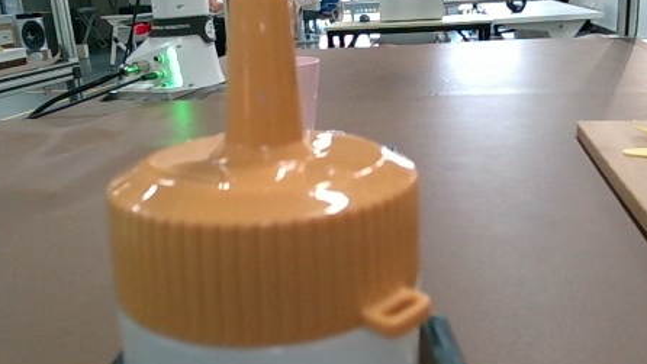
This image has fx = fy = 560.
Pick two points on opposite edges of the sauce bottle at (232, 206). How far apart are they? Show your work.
True size ≈ 5.5 cm
Endpoints: (109, 219), (418, 189)
Size in pixels = √((418 - 109)² + (219 - 189)²) = 310 px
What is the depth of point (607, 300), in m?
0.33
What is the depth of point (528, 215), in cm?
45.7
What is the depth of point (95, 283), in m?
0.39
